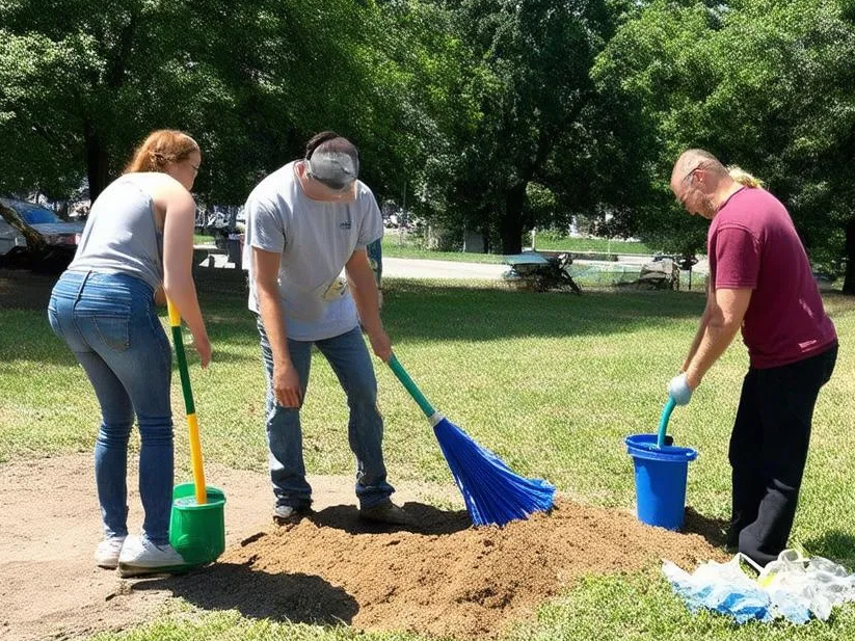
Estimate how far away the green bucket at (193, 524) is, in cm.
418.8
